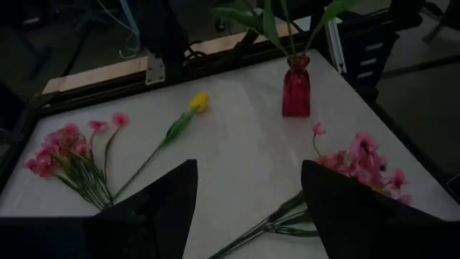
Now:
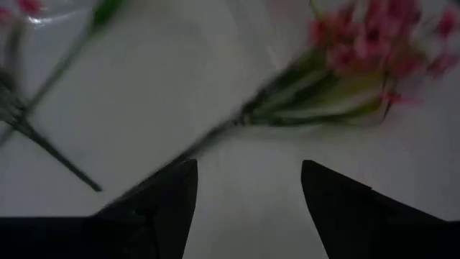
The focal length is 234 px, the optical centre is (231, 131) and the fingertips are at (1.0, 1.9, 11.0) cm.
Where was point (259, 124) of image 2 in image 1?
[281, 233]
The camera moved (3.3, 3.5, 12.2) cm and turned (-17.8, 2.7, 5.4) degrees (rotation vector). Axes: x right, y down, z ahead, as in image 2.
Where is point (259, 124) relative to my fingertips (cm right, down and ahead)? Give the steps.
Match in image 1: (281, 233)
Lens distortion: small
Without the rotation = (281, 233) rotated by (17.8, -2.7, -5.4) degrees = (271, 150)
Parallax in y = 150 − 124 = 26 px
Pixels from centre = 150 − 131 = 19 px
Depth = (focal length × move down − pixels from centre × move ahead) ÷ parallax = (234 × 3.5 − 19 × 12.2) ÷ 26 = (819 − 231.8) ÷ 26 = 587.2 ÷ 26 = 22.6 cm
Right of the camera = (x − centre x) × depth ÷ focal length = (259 − 231) × 22.6 ÷ 234 = 2.7 cm
Down from the camera = (y − centre y) × depth ÷ focal length = (124 − 131) × 22.6 ÷ 234 = -0.7 cm
Offset = (right, down, depth) − fingertips = (2.7, -0.7, 22.6) − (1.0, 1.9, 11.0) = (1.7, -2.6, 11.6) cm
Is that point where the fingertips would close? no
